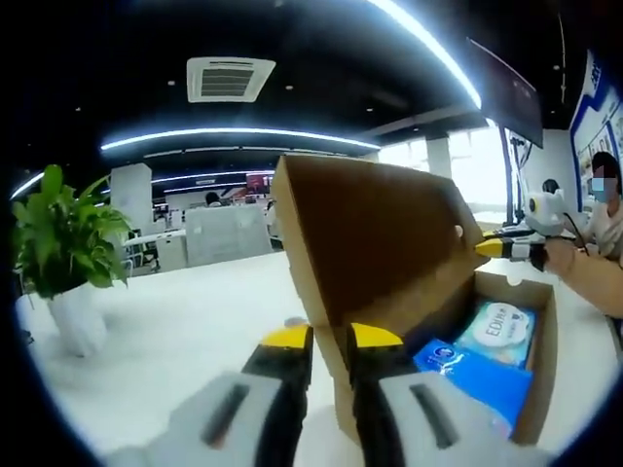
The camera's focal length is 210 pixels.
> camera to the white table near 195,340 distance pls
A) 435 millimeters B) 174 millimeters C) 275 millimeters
C) 275 millimeters
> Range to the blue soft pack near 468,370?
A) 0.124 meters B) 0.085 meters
A) 0.124 meters
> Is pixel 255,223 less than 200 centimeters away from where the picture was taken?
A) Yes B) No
A) Yes
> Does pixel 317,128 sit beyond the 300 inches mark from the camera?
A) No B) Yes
A) No
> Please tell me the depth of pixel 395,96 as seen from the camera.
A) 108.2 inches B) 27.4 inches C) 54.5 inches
A) 108.2 inches
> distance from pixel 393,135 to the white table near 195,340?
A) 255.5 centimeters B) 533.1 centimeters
B) 533.1 centimeters
